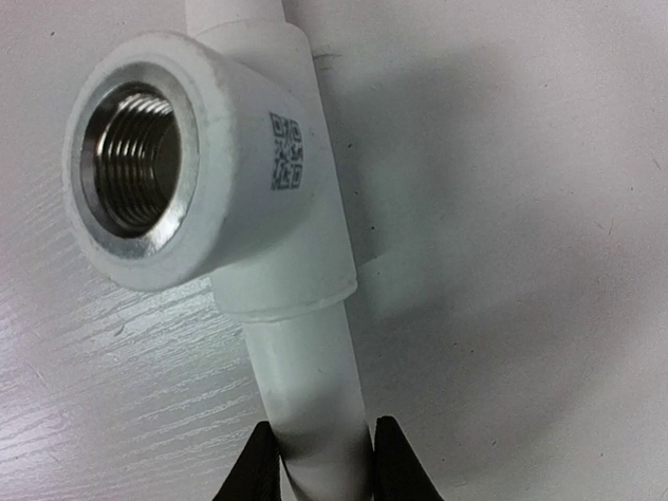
### How far off is the tee socket near 135,170 from whoever took this picture? No need to be exact.
6 cm

### Tell me how far into the scene the spot at 301,106 sits, measured from the camera. No need to be exact.
7 cm

### I want the one farther from the camera, the spot at 539,216 or the white pipe near 309,388.
the spot at 539,216

